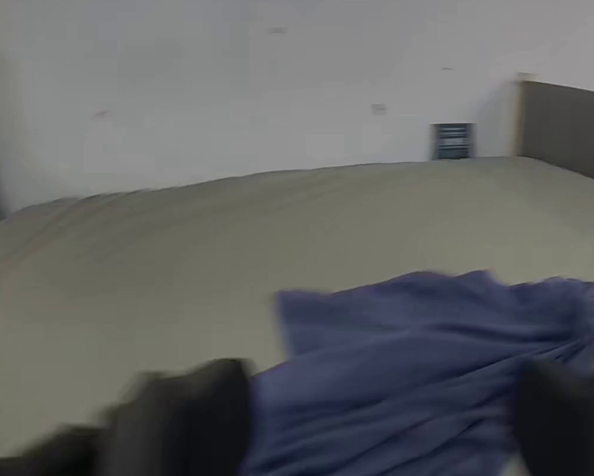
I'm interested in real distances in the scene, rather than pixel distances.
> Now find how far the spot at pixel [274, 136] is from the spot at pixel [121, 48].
61.9 centimetres
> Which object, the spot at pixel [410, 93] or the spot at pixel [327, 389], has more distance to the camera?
the spot at pixel [410, 93]
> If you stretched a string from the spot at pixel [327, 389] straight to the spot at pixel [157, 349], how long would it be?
23.4 centimetres
